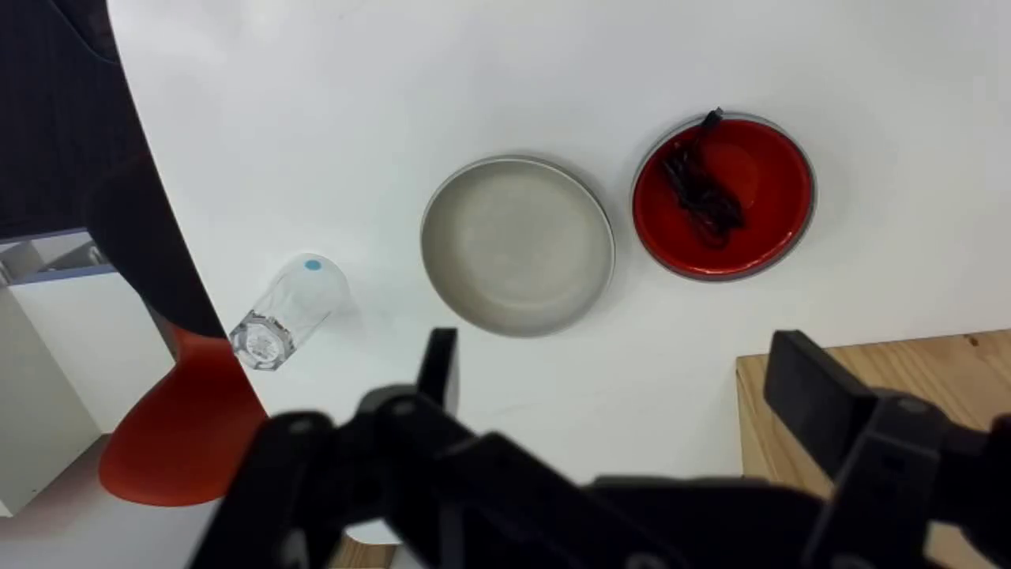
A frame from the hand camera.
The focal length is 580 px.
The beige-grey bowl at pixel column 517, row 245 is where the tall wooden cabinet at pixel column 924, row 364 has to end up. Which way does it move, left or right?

left

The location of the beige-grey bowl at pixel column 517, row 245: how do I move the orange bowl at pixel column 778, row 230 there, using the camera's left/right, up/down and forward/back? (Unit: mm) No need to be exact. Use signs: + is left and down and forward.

(+261, +7, +107)

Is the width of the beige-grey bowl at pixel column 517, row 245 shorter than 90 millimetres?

No

